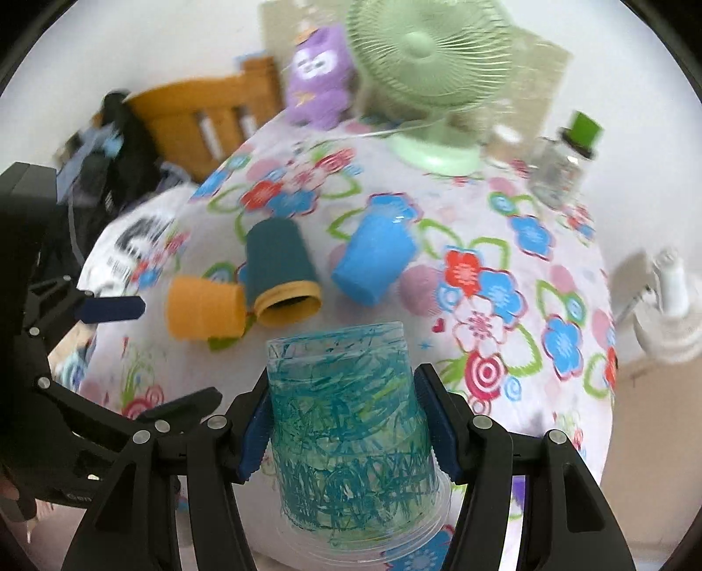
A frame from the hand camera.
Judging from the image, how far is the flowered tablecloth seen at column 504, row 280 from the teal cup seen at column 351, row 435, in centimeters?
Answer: 30.1 centimeters
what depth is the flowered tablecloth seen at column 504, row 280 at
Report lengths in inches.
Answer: The camera is 11.7 inches from the flowered tablecloth seen at column 504, row 280.
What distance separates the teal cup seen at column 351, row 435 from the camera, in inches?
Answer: Roughly 3.0 inches from the viewpoint.
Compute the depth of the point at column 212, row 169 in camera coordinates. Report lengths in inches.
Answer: Approximately 28.8 inches.
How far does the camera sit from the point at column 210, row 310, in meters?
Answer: About 0.226 meters from the camera.
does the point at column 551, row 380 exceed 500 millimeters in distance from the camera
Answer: No.
